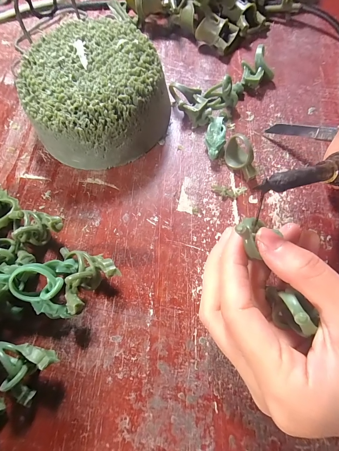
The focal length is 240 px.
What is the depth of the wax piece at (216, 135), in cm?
18.5
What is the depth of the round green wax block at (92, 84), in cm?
17.9
